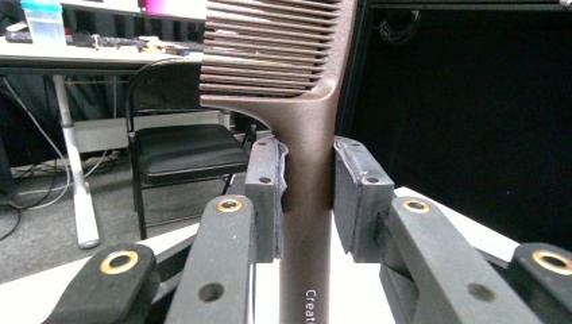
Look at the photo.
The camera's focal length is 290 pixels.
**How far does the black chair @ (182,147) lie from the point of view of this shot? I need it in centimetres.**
~111 centimeters

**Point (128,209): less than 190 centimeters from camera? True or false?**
true

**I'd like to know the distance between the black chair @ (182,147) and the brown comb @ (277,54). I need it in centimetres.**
~108 centimeters

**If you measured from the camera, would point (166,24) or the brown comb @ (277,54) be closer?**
the brown comb @ (277,54)

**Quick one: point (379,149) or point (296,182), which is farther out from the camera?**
point (379,149)

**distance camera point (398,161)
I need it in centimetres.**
~134 centimeters

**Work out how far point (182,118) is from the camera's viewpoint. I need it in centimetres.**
~145 centimeters

